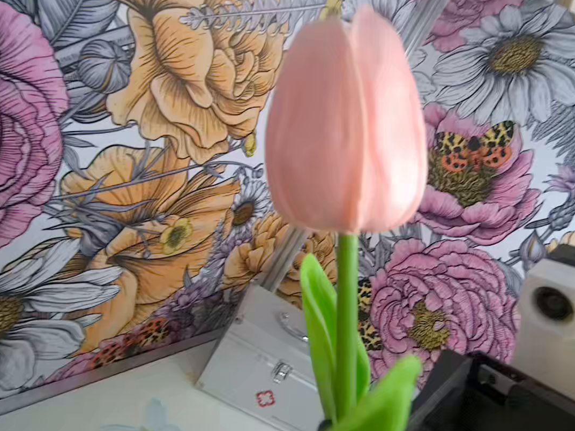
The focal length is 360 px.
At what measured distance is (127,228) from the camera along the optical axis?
0.543m

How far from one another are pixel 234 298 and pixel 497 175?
64.8 centimetres

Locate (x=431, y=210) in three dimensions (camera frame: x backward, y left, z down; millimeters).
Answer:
(-739, -311, -10)

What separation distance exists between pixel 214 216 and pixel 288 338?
251mm

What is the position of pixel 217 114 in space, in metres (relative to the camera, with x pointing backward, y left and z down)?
(-0.545, 0.094, -0.133)

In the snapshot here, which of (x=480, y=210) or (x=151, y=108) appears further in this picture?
(x=480, y=210)

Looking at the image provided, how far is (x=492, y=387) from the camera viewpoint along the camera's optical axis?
21.1cm

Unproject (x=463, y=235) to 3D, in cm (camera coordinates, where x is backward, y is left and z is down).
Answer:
(-70.3, -36.8, 3.9)

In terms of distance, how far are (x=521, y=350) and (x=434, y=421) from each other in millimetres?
73

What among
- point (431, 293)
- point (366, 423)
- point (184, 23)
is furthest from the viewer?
point (431, 293)

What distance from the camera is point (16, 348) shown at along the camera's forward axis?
0.523 meters

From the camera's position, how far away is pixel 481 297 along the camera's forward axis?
0.678 metres

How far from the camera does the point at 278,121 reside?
85 millimetres

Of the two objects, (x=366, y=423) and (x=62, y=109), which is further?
(x=62, y=109)

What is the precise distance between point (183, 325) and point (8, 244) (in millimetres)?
403

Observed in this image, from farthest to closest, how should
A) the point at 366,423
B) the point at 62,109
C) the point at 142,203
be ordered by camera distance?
the point at 142,203 → the point at 62,109 → the point at 366,423

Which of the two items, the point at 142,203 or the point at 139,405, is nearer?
the point at 142,203

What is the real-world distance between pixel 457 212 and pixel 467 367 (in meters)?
0.561

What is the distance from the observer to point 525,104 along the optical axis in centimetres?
65.7

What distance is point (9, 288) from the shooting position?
0.469 m

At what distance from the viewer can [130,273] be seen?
0.594 m

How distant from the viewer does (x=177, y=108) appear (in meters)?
0.495

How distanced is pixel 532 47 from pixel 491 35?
0.272ft
